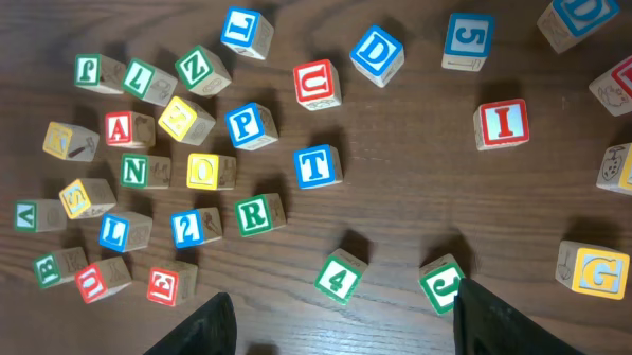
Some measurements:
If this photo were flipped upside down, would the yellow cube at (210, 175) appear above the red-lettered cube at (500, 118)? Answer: yes
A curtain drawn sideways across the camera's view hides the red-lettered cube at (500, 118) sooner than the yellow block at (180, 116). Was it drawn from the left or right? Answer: right
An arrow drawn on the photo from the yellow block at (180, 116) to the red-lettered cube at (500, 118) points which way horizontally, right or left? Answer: right
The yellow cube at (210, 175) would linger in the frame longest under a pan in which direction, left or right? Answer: left
